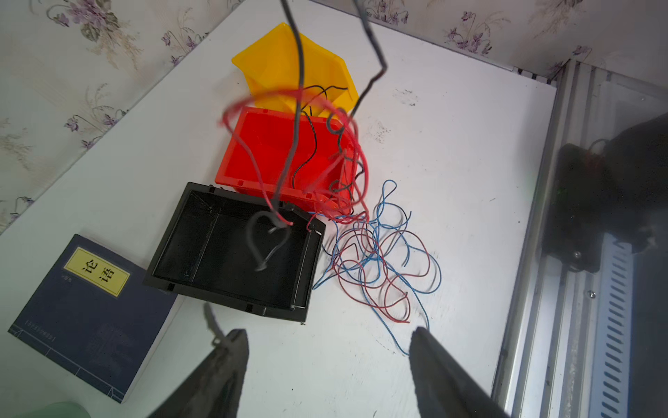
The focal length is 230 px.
<question>Which of the spot at pixel 72,307 and the yellow bin located at 286,61 is the camera farther from?
A: the spot at pixel 72,307
B: the yellow bin located at 286,61</question>
<answer>B</answer>
<question>Tell me how far into the scene the spot at pixel 442,24 sits, measured from the camera.
A: 21.9 in
B: 36.3 in
C: 13.2 in</question>
<answer>A</answer>
<question>The spot at pixel 338,230 — depth?
A: 24.6 in
B: 13.9 in</question>
<answer>B</answer>
<question>Which is the more distant of the spot at pixel 274,308 and the dark blue book located at 89,318?
A: the spot at pixel 274,308
B: the dark blue book located at 89,318</question>
<answer>B</answer>
<question>How far does the camera sit from the black bin located at 231,260?
A: 6.2 in
B: 13.2 in</question>
<answer>B</answer>
<question>Which one's nearer, the spot at pixel 271,366 or the spot at pixel 287,81?
A: the spot at pixel 271,366
B: the spot at pixel 287,81</question>
<answer>A</answer>
<question>Tell me how far into the scene the spot at pixel 347,88 sits, measured from the camera.
A: 5.4 in
B: 7.7 in
C: 10.9 in
D: 15.6 in</question>
<answer>D</answer>
